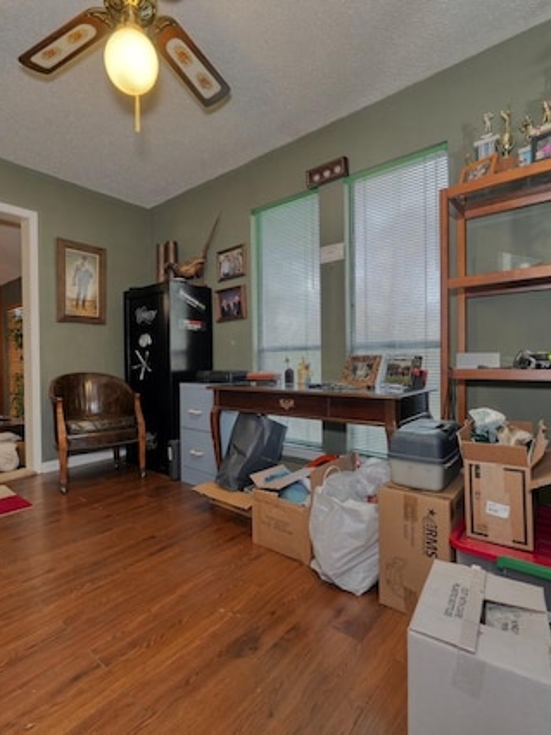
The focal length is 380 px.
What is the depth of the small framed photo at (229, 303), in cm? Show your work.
Opposite edges: (231, 286), (231, 321)
True size ≈ 31.2 cm
Size in pixels = 321 − 286 = 35 px
Depth = focal length × true size / size in pixels = 380 × 31.2 / 35 = 338.7 cm
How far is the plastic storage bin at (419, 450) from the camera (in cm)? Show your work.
Opposite edges: (424, 417), (424, 491)
True size ≈ 29.6 cm
Size in pixels = 491 − 417 = 74 px
Depth = focal length × true size / size in pixels = 380 × 29.6 / 74 = 152.0 cm
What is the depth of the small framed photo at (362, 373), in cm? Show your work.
Opposite edges: (343, 371), (378, 371)
True size ≈ 22.0 cm
Size in pixels = 378 − 343 = 35 px
Depth = focal length × true size / size in pixels = 380 × 22.0 / 35 = 238.9 cm
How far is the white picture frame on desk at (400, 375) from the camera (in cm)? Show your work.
Opposite edges: (380, 373), (427, 373)
True size ≈ 28.1 cm
Size in pixels = 427 − 380 = 47 px
Depth = focal length × true size / size in pixels = 380 × 28.1 / 47 = 227.2 cm
